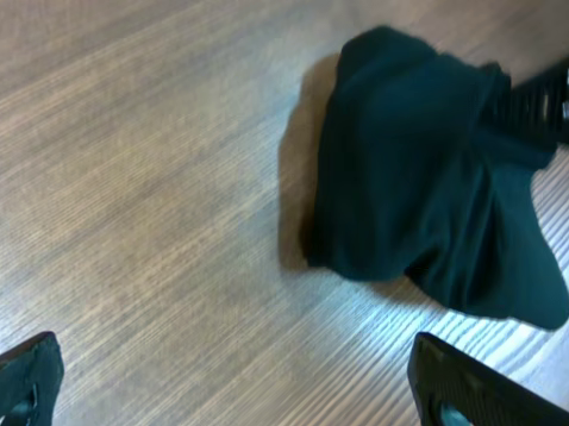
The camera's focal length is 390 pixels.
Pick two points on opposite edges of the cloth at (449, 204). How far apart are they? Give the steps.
Actual size ≈ 17.5 cm
Edge pixels: (427, 295), (484, 67)
Size in pixels = √((484 - 427)² + (295 - 67)²) = 235 px
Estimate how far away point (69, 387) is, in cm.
23.1
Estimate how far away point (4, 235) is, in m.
0.23
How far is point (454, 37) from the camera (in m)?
0.35
